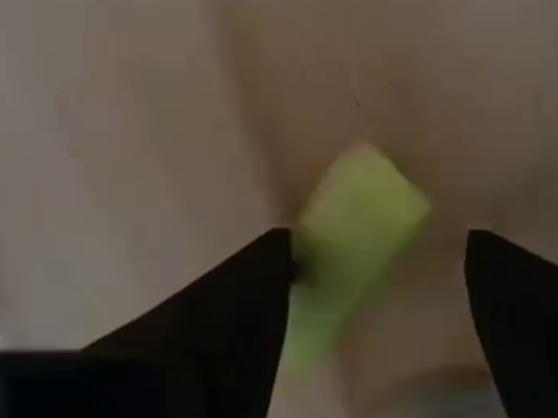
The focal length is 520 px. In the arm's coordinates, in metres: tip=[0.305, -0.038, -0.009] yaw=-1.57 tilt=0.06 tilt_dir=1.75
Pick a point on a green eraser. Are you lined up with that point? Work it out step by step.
Green eraser: at (364, 214)
Going straight down, the gripper lands at: (389, 251)
Offset right in the image: about -0.006 m
Offset up in the image: about 0.009 m
Image right, in the arm's axes = (cos(yaw), sin(yaw)) = (cos(-1.57), sin(-1.57)) = (0.001, -1.000)
Image up, in the arm's axes = (-sin(yaw), cos(yaw)) = (1.000, 0.001)
Move = offset right * image right + offset up * image up = -0.006 * (0.001, -1.000) + 0.009 * (1.000, 0.001) = (0.009, 0.006) m
New position = tip + move = (0.305, -0.038) + (0.009, 0.006) = (0.314, -0.032) m
Length of the move = sqrt(0.009^2 + 0.006^2) = 0.011 m
Lined up (within 0.02 m)? 0.011 < 0.02, so yes
